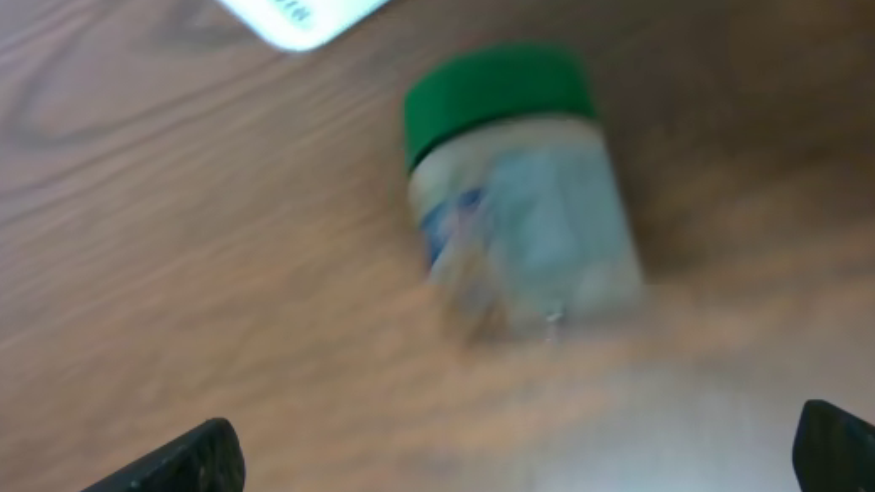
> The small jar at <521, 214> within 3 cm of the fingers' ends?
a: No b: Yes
a
